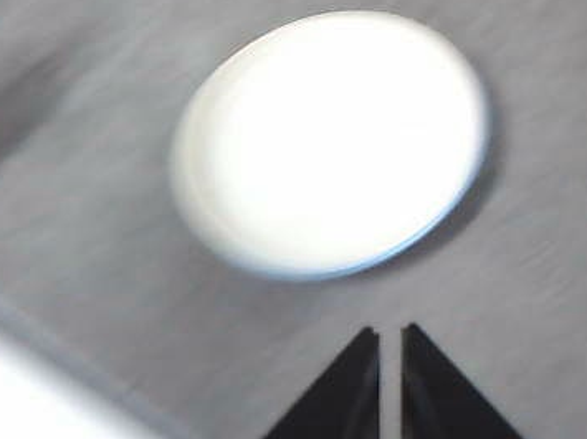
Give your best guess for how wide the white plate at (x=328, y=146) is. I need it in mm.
It measures about 223 millimetres.
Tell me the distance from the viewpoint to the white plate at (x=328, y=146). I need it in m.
The depth is 0.518 metres.
